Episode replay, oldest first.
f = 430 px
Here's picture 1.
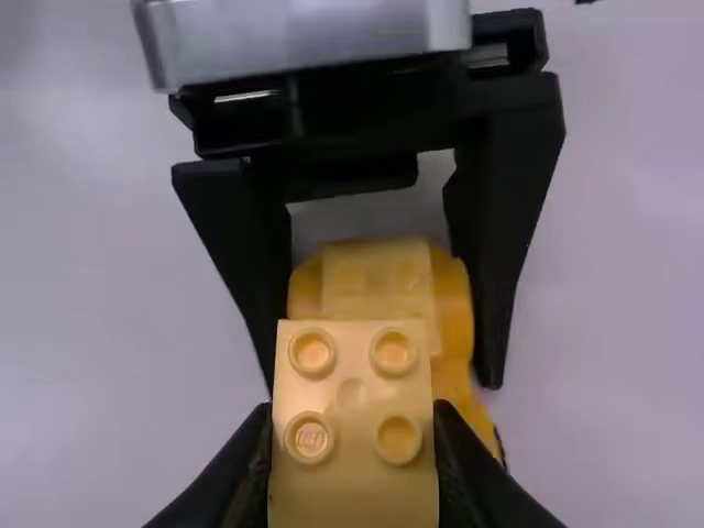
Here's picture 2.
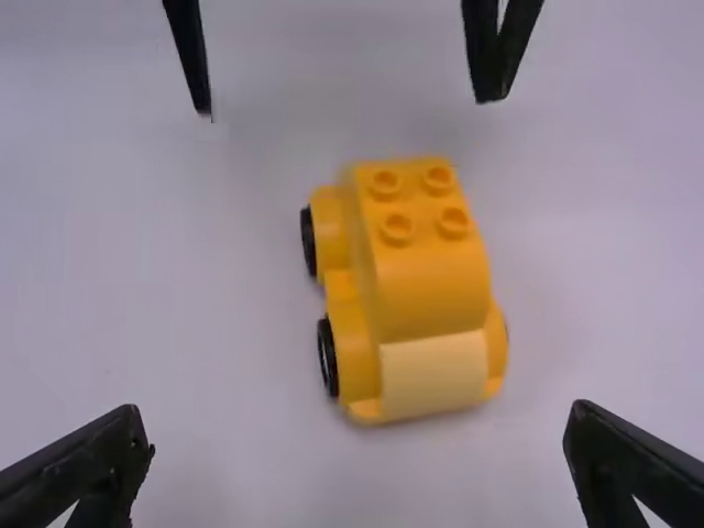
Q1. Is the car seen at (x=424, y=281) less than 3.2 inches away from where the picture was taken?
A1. no

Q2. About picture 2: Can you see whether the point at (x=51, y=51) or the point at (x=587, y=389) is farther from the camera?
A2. Given the point at (x=51, y=51) and the point at (x=587, y=389), the farther one from the lens is the point at (x=51, y=51).

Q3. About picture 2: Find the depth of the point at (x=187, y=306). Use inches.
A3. The point at (x=187, y=306) sits 6.7 inches from the camera.

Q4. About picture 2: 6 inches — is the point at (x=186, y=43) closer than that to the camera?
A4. yes

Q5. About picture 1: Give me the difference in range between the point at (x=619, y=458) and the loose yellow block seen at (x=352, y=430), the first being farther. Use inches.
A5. With the loose yellow block seen at (x=352, y=430) set to zero depth, the point at (x=619, y=458) sits at 1.8 inches.

